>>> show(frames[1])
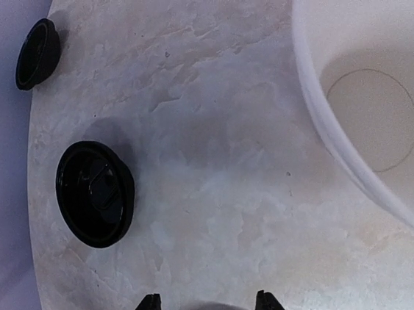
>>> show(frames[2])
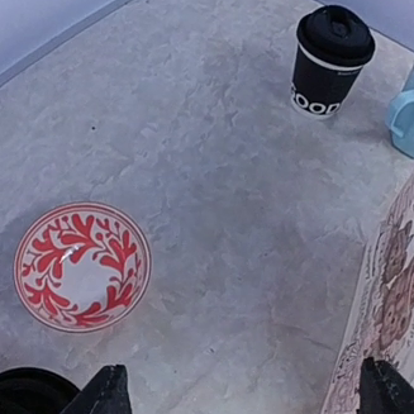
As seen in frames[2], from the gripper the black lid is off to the right.
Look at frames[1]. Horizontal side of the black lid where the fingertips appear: right
